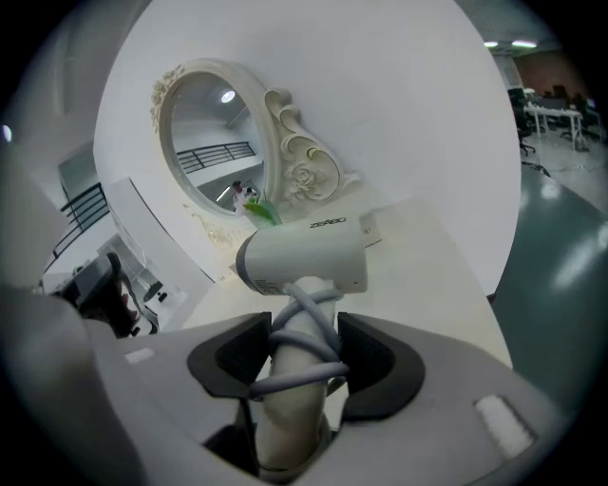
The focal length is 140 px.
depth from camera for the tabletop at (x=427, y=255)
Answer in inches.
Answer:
Roughly 8.1 in.
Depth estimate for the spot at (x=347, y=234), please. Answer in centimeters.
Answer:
About 10.3 cm.
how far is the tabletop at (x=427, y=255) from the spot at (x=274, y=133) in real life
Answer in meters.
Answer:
It comes to 0.420 m.
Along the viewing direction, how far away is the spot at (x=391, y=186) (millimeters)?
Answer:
Roughly 311 mm from the viewpoint.
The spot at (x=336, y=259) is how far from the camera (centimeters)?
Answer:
10.3 cm.
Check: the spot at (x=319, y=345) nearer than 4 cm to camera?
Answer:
no
